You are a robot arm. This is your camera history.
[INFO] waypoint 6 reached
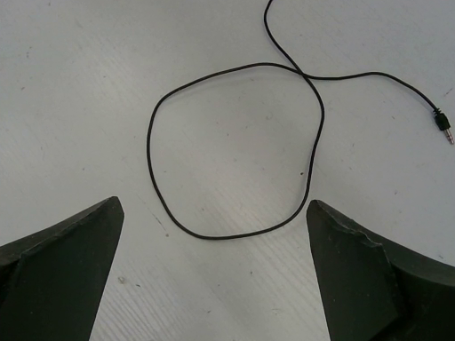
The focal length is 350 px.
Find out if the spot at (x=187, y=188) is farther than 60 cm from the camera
nope
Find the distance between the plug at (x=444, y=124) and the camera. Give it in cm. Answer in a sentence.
The plug at (x=444, y=124) sits about 30.4 cm away.
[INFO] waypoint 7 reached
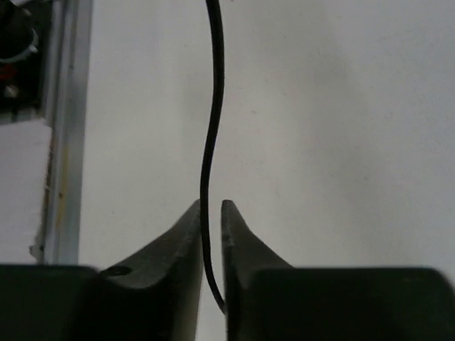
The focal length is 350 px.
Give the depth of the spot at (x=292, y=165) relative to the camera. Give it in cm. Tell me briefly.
Close to 37.1 cm.
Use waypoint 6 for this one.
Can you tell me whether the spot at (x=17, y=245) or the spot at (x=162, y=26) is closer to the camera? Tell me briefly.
Going with the spot at (x=17, y=245).
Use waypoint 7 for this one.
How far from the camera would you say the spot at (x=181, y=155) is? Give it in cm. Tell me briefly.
Close to 39.1 cm.
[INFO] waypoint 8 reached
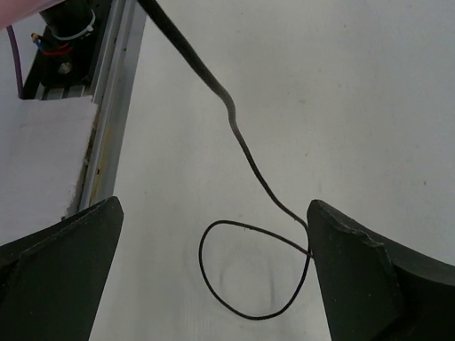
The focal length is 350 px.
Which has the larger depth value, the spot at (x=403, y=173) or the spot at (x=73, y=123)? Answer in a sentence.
It would be the spot at (x=73, y=123).
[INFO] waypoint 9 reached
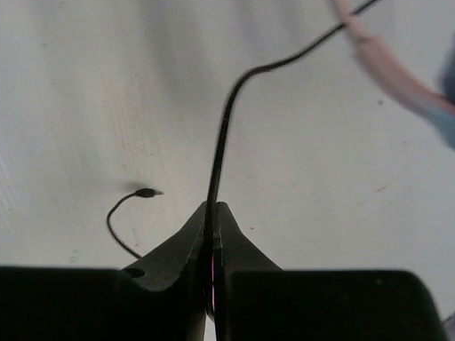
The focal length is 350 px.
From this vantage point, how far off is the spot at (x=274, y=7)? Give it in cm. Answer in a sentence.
The spot at (x=274, y=7) sits about 34.4 cm away.
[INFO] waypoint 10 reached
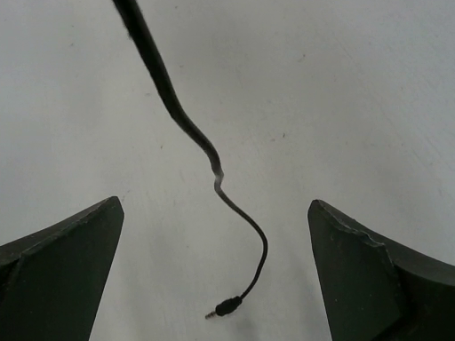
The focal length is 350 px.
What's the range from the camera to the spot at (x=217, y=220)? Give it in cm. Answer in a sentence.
It's about 27.0 cm away.
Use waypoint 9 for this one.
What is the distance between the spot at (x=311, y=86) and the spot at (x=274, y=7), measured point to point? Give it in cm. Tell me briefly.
About 9.0 cm.
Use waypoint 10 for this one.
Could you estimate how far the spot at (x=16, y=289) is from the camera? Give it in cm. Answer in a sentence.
It's 7.7 cm away.
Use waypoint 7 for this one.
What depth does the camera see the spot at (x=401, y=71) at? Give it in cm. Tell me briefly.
Somewhere near 41.1 cm.
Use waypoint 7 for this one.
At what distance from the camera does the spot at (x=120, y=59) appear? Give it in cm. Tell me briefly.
46.7 cm.
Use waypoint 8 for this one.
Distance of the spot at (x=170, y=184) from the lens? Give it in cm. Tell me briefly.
Around 35.7 cm.
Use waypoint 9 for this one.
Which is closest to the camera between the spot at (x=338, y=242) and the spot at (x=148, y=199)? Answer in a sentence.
The nearer one is the spot at (x=148, y=199).
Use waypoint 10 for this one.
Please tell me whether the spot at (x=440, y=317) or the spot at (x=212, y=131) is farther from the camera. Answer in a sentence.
The spot at (x=212, y=131) is further.
